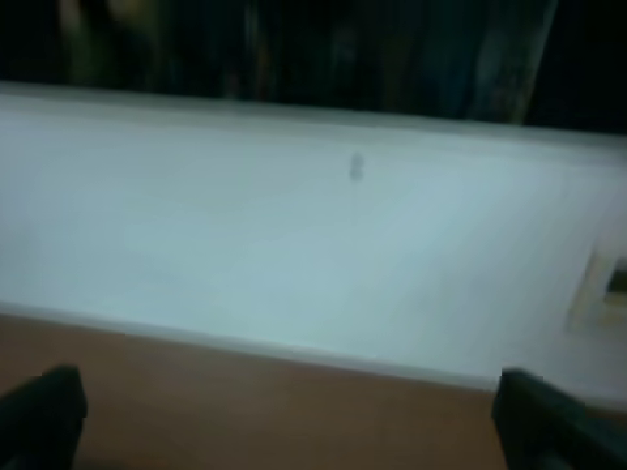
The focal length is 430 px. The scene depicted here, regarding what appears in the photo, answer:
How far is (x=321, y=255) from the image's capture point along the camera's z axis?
65.1 cm

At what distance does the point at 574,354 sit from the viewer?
667mm

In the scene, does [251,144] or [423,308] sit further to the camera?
[423,308]

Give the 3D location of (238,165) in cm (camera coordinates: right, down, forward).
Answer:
(-11.0, -10.2, 61.4)

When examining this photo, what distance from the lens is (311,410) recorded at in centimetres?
61.8

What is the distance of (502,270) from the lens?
63.1 cm

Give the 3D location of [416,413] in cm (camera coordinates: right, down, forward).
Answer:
(15.1, 26.5, 63.7)

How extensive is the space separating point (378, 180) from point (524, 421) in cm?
53.1

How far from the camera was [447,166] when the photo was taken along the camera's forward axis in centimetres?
58.6

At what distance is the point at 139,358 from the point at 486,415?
55.0 centimetres

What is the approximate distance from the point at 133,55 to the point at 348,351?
56.8 centimetres

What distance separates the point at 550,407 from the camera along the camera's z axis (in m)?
0.078

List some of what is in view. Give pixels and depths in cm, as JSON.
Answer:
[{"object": "white wall", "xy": [265, 235], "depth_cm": 64.9}]

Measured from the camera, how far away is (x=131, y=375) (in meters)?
0.640

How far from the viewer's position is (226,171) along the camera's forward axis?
2.029ft

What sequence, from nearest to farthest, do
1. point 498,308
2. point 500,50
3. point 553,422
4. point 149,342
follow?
point 553,422 → point 500,50 → point 498,308 → point 149,342

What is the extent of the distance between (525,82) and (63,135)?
26.10 inches
